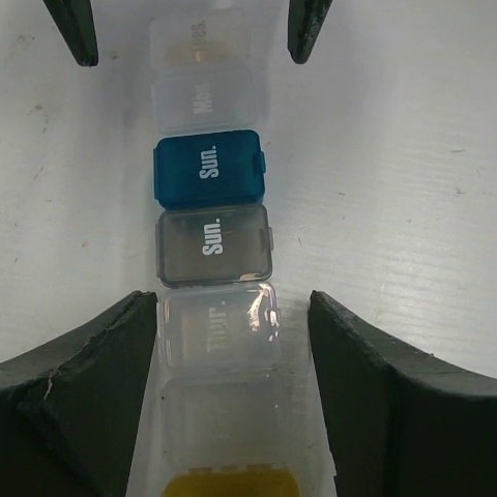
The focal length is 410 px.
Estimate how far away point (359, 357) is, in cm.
9.2
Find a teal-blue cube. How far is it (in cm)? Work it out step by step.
Position in the image: (210, 170)
Opposite edges: (155, 175), (264, 164)
Span in the image = √((264 − 155)² + (175 − 164)²) = 110 px
Real span ≈ 4.0 cm
Distance from the camera = focal length × real span / span in the image = 410 × 4.0 / 110 = 14.9 cm
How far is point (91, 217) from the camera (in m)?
0.171
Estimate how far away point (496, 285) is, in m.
0.151
